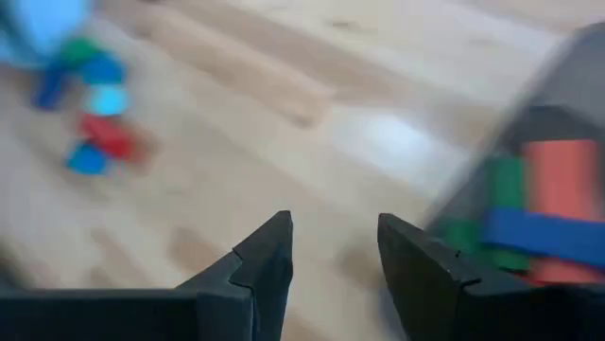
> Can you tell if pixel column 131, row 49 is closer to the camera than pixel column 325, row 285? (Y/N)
N.
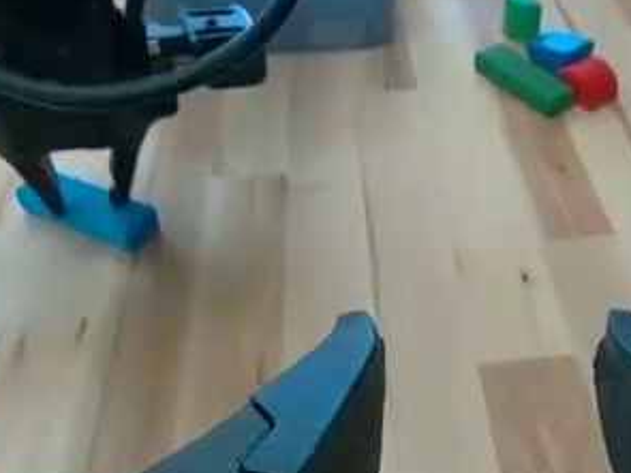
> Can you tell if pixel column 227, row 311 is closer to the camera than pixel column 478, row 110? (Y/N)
Y.
